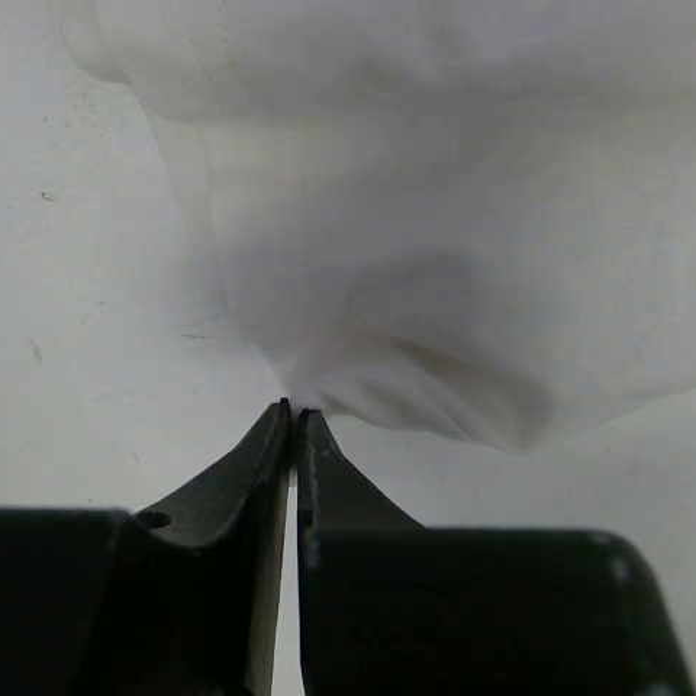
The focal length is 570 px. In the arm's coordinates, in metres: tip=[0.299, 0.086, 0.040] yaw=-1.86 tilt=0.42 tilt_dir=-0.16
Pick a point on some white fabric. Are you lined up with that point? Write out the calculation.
White fabric: pixel (486, 221)
Going straight down, the gripper lands at: (307, 359)
Gap right in the image ≈ 0.050 m
Gap up in the image ≈ 0.044 m
Image right, in the arm's axes = (cos(yaw), sin(yaw)) = (cos(-1.86), sin(-1.86)) = (-0.285, -0.958)
Image up, in the arm's axes = (-sin(yaw), cos(yaw)) = (0.958, -0.285)
Move = gap right × image right + gap up × image up = 0.050 × (-0.285, -0.958) + 0.044 × (0.958, -0.285) = (0.028, -0.060) m
New position = tip + move = (0.299, 0.086) + (0.028, -0.060) = (0.327, 0.026) m
Length of the move = √(0.028² + (-0.060)²) = 0.066 m
Lined up (within 0.02 m)? 0.066 ≥ 0.02, so no
